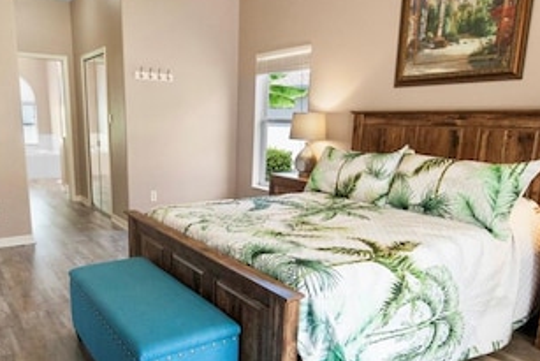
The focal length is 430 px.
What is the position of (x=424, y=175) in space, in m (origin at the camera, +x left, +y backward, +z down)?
(-0.93, -2.82, -0.02)

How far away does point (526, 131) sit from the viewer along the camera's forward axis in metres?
2.89

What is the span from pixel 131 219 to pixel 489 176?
6.94ft

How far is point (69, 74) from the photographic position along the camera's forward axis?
5796 mm

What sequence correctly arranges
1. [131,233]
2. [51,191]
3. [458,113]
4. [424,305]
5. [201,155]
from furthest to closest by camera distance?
[51,191]
[201,155]
[458,113]
[131,233]
[424,305]

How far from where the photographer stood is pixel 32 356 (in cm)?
213

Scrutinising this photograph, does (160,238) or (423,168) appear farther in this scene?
(423,168)

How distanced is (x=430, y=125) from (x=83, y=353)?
9.17 ft

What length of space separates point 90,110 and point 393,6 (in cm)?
382

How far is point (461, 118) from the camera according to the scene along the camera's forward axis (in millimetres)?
3198

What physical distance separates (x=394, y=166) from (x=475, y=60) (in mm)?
912

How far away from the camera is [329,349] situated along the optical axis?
1.65 metres

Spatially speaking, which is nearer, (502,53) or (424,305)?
(424,305)

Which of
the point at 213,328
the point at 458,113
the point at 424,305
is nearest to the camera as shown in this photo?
the point at 213,328

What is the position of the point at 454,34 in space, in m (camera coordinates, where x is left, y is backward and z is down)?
(-1.25, -3.27, -1.00)

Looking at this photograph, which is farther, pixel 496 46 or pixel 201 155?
pixel 201 155

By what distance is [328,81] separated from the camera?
420 cm

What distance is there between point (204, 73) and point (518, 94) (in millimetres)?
3070

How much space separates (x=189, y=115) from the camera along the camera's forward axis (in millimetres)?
4831

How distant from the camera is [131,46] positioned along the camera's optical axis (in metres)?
4.32

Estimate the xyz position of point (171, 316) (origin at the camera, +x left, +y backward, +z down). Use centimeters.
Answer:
(41, -169, 56)

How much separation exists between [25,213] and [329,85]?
3.20 m

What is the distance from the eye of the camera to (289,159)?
493 cm
